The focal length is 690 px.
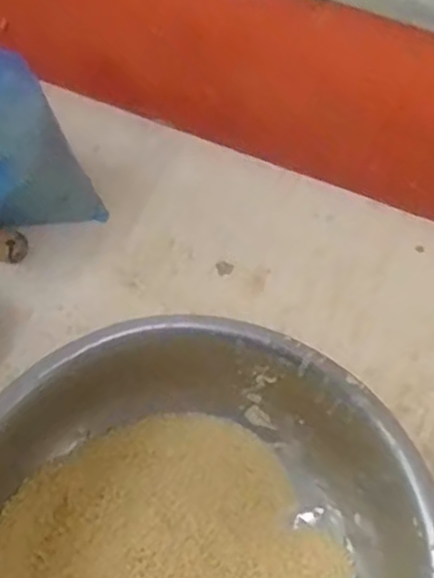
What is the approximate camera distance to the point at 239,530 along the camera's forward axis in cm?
60.7

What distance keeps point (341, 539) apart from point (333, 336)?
22.1 cm

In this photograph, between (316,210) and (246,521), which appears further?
(316,210)

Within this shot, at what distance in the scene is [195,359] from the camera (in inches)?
23.83

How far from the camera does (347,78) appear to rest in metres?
0.927

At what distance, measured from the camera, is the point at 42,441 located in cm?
56.2

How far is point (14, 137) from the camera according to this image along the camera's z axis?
2.209 ft

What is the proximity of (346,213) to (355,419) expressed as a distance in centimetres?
33.1

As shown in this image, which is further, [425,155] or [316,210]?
[425,155]

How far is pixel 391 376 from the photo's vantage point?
28.50 inches

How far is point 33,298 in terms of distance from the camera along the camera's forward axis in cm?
73.1

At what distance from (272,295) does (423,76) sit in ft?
1.141

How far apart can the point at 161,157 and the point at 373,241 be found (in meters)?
0.261

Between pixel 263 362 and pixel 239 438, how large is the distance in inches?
3.80

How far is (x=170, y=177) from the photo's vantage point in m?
0.805

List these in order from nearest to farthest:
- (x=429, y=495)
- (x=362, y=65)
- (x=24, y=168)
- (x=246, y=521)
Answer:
(x=429, y=495) → (x=246, y=521) → (x=24, y=168) → (x=362, y=65)

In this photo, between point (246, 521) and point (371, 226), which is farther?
point (371, 226)

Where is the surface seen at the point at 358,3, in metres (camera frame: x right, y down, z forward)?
(0.147, -0.299, 0.777)

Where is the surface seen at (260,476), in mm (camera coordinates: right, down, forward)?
(39, 174, 630)

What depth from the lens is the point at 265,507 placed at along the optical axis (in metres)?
0.621

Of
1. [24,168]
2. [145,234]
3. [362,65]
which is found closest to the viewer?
[24,168]

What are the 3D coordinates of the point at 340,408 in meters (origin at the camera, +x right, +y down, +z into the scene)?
(0.100, 0.099, 0.570)

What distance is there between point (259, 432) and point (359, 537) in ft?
0.415
